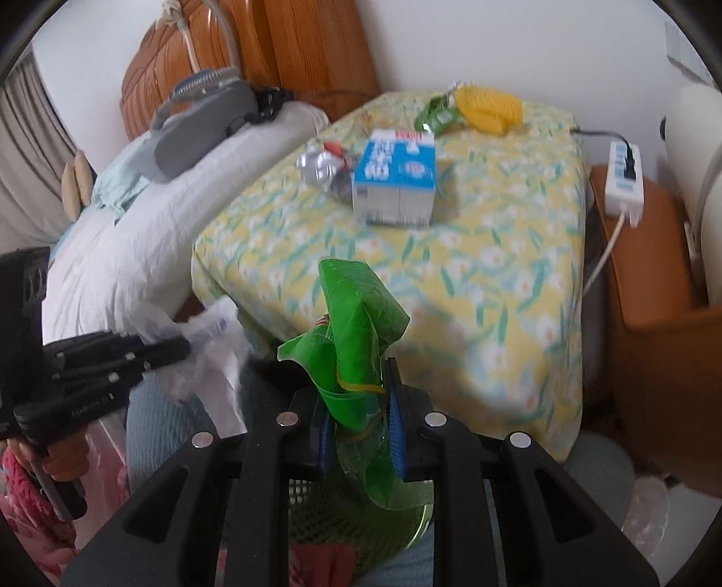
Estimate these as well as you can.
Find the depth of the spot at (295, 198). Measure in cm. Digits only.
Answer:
30.0
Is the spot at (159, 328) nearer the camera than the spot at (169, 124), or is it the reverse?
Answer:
spot at (159, 328)
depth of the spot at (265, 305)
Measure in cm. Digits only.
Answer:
25.6
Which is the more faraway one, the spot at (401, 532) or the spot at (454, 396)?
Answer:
spot at (401, 532)
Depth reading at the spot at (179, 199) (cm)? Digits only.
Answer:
31.9
